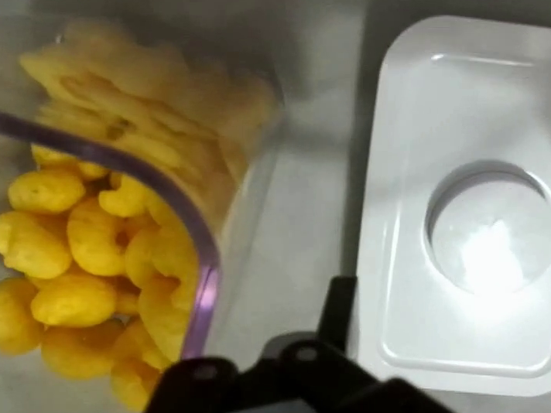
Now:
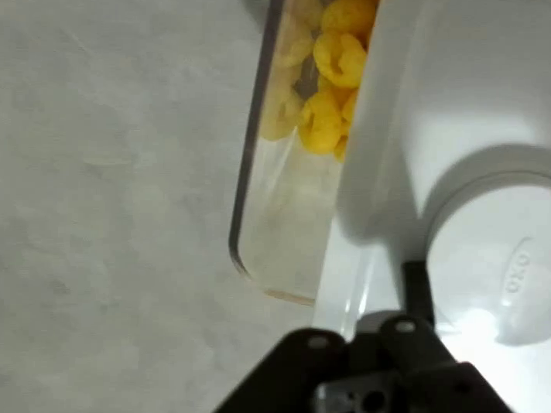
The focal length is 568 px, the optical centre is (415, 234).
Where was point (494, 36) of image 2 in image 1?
out of view
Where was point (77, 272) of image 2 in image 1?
out of view
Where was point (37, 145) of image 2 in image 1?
out of view
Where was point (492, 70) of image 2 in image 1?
out of view
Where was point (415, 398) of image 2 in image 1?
on the gripper
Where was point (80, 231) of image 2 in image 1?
out of view
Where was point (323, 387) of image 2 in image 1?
on the gripper
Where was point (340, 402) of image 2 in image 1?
on the gripper
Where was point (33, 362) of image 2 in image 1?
out of view
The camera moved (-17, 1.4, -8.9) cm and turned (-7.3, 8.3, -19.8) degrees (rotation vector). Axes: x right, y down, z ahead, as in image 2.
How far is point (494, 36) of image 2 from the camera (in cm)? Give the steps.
In image 1: out of view, so can't triangulate
Estimated depth ≈ 14.5 cm
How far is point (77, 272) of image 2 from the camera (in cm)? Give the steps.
In image 1: out of view, so can't triangulate
Estimated depth ≈ 40.3 cm
